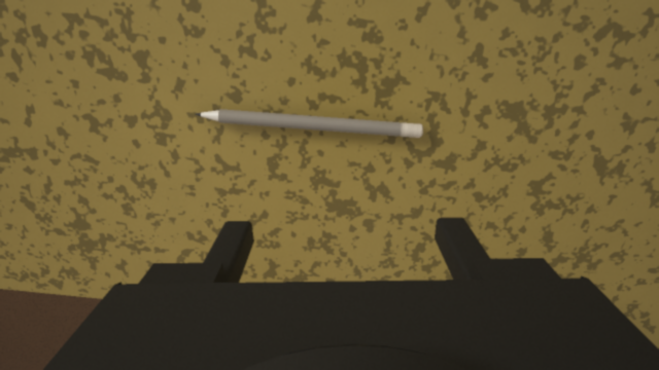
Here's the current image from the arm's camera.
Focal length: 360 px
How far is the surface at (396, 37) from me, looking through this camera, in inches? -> 7.2 inches
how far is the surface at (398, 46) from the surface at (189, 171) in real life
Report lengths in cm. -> 14.1 centimetres
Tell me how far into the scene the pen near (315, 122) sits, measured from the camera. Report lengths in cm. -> 19.6 centimetres
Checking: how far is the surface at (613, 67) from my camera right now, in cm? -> 18.5 centimetres
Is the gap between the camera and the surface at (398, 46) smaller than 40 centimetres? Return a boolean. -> true
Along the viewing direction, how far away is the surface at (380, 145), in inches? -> 8.2 inches
